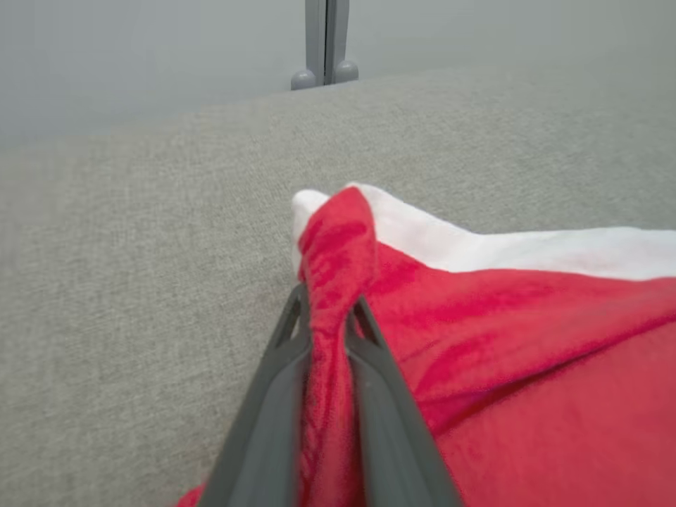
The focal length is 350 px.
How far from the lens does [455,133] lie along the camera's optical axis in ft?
0.66

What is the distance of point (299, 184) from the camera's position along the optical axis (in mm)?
167

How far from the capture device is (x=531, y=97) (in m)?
0.24

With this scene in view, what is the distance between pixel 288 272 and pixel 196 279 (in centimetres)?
3.5

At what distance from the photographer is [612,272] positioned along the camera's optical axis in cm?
12.8

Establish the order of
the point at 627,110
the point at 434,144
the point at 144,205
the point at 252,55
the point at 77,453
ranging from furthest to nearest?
the point at 252,55
the point at 627,110
the point at 434,144
the point at 144,205
the point at 77,453

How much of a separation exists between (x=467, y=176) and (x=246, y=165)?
113 mm

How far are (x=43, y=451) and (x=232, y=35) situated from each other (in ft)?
1.44

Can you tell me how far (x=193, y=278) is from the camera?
0.13 metres

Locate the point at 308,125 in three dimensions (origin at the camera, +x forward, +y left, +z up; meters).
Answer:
(0.205, 0.018, 0.076)

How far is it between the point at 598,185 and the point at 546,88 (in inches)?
4.50

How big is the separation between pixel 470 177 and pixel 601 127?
117mm

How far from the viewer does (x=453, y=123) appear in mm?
209

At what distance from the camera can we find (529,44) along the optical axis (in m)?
0.59

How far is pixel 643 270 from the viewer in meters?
0.13

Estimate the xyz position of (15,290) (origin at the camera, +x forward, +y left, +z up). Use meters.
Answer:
(0.129, 0.125, -0.014)

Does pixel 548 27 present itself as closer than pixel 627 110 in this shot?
No

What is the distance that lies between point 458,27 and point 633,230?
0.51 m

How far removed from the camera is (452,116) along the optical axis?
0.21 meters

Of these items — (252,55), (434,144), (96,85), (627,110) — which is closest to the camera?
(434,144)

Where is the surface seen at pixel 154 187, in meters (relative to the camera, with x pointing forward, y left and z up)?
(0.167, 0.089, 0.032)

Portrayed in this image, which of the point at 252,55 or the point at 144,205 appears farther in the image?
the point at 252,55
